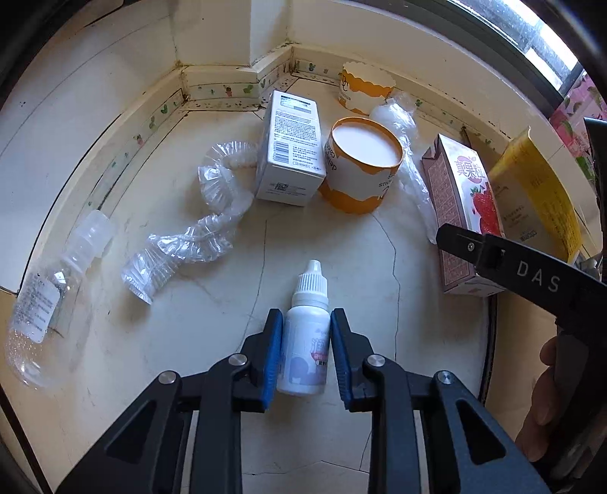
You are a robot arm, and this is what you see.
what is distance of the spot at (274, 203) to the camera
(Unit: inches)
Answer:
6.1in
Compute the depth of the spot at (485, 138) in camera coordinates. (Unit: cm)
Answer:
22.7cm
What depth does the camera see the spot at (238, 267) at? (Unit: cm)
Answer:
13.7cm
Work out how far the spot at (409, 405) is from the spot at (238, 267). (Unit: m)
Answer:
0.116m
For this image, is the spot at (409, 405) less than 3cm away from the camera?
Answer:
no
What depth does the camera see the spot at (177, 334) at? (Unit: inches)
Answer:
4.6in
